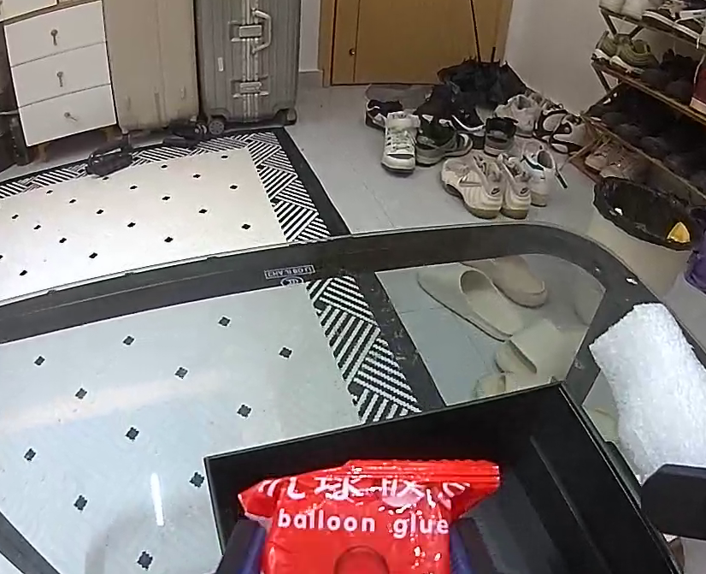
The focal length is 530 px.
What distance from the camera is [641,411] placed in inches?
4.88

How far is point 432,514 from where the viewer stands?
103 millimetres

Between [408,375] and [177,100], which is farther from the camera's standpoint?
[177,100]

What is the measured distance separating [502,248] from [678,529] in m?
0.439

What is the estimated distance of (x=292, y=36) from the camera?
1.683m

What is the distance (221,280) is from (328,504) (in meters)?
0.351

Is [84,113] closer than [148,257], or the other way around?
[148,257]

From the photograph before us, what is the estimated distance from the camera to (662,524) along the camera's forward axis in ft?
0.356

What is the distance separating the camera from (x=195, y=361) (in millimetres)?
937

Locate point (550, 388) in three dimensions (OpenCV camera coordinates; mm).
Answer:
(98, 48, 244)

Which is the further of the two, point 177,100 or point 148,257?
point 177,100

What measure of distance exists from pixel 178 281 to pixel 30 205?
4.399ft

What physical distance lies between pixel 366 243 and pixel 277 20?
1469 millimetres

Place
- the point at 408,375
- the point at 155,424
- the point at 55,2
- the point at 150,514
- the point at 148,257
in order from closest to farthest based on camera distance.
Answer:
the point at 150,514 < the point at 155,424 < the point at 408,375 < the point at 148,257 < the point at 55,2

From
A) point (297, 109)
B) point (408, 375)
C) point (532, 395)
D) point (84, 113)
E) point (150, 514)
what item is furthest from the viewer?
point (297, 109)

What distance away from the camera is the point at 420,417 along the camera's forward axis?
0.222m

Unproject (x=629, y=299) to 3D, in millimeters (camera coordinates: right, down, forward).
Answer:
(272, 2, 471)

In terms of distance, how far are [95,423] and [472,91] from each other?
1.981 metres

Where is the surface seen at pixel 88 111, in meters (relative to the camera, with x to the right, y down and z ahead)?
(-0.909, -0.659, 1.617)

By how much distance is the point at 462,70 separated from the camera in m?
2.234

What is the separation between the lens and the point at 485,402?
9.12 inches

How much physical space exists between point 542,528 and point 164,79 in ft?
5.918

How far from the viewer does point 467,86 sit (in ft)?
7.116
